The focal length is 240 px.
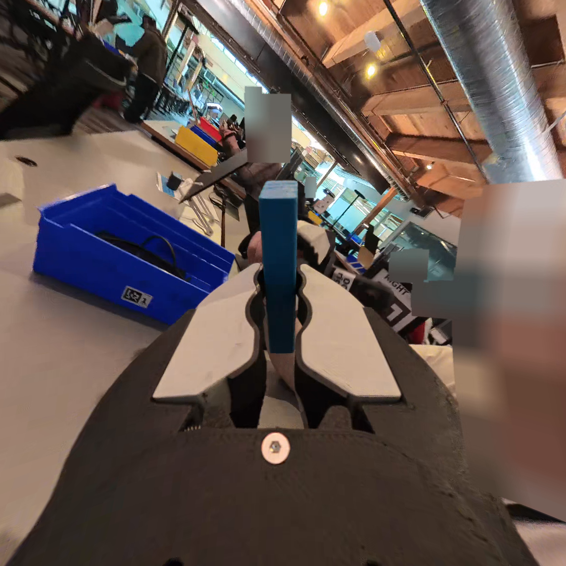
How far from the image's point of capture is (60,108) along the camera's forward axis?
82.7 cm

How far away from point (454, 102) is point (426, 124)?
178.3 centimetres

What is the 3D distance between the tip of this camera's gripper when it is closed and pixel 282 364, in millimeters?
340

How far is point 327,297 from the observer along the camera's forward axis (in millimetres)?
101

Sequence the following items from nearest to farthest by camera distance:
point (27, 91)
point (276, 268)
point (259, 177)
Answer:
point (276, 268) → point (27, 91) → point (259, 177)

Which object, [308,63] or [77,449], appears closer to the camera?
[77,449]

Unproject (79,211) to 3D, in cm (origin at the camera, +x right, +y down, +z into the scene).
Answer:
(-32.8, -11.5, 38.2)

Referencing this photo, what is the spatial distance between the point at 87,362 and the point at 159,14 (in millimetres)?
7223

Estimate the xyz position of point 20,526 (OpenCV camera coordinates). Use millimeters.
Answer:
(-198, 184, 179)

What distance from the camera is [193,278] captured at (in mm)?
573

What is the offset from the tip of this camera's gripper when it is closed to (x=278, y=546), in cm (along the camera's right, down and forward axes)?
(0.0, 5.0, -10.6)

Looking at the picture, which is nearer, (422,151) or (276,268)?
(276,268)

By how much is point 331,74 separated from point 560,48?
11.478 feet

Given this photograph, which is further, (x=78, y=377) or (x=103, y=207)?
(x=103, y=207)

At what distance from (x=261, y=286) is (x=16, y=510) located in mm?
268

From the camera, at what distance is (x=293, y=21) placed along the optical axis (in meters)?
4.556

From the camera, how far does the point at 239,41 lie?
4728 mm

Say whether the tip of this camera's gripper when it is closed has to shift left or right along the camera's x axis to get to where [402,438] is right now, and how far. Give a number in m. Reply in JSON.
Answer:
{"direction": "right", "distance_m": 0.029}

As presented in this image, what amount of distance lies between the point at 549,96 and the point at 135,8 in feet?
21.206

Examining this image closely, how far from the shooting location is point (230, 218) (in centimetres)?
129.9

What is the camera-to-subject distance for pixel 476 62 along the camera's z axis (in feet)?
6.223

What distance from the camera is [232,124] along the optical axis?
2322 millimetres

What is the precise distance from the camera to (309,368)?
0.071 meters

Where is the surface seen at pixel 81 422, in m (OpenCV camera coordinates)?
(-0.209, 0.145, 0.246)

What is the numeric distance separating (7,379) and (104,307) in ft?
0.468

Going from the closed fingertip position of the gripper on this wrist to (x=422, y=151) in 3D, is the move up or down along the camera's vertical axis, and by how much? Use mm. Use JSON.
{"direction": "up", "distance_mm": 2746}

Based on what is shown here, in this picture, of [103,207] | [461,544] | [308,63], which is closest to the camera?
[461,544]
